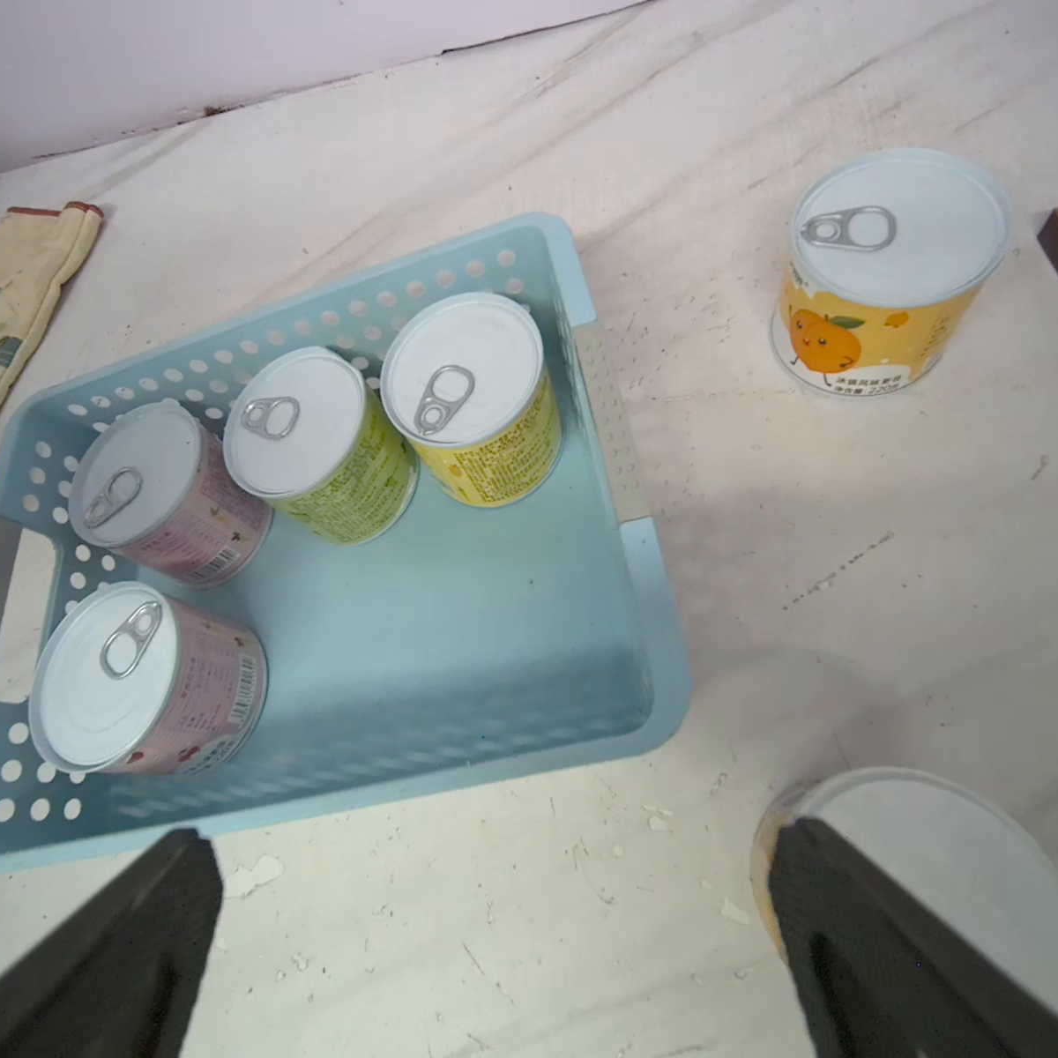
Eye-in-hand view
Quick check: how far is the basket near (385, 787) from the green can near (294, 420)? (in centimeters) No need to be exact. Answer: 17 centimeters.
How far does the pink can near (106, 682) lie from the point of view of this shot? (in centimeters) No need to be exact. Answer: 25 centimeters.
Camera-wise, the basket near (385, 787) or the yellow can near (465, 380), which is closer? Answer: The basket.
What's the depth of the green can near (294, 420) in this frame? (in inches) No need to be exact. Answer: 11 inches.
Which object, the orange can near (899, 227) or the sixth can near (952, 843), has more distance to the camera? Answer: The orange can.
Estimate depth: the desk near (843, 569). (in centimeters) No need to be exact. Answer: 25 centimeters.
